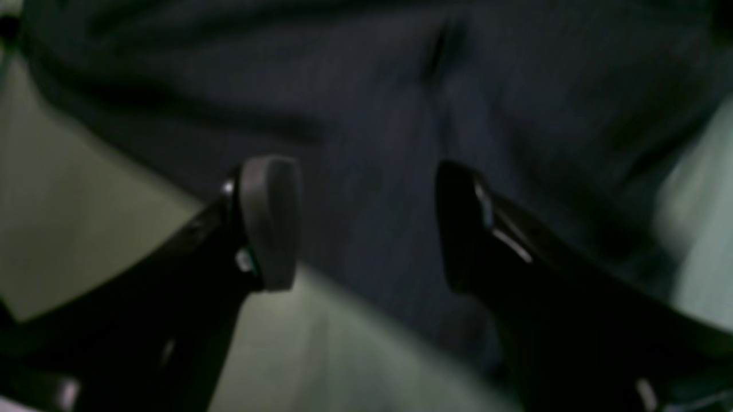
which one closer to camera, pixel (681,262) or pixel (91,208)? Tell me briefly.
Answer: Comparing how far pixel (681,262) and pixel (91,208) are from the camera, the nearer is pixel (681,262).
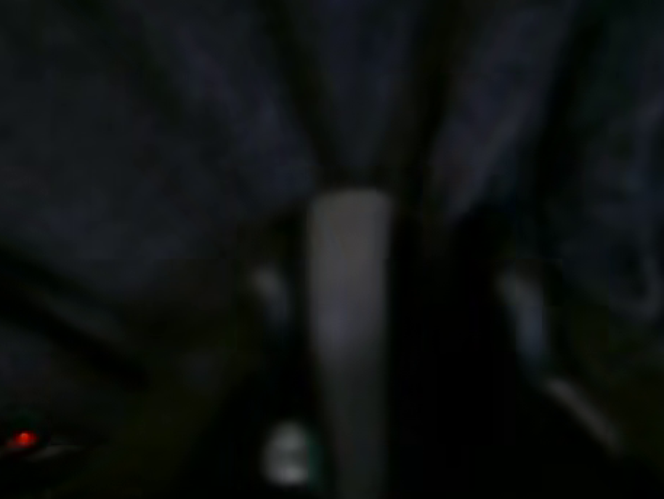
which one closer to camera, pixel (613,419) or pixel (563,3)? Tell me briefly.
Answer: Comparing how far pixel (613,419) and pixel (563,3) are from the camera, the nearer is pixel (613,419).
